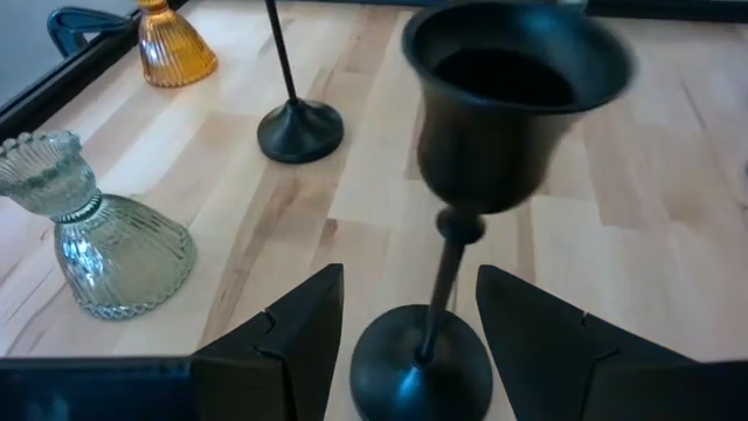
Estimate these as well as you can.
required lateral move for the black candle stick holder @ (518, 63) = right
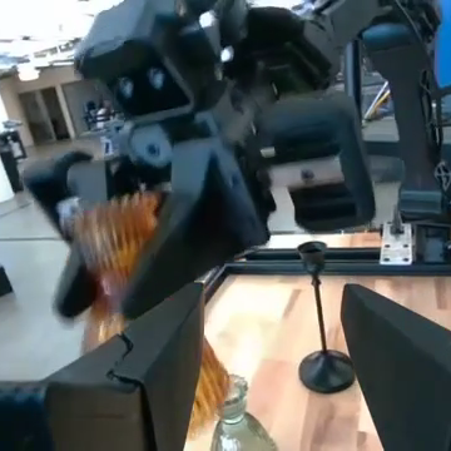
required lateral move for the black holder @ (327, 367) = right
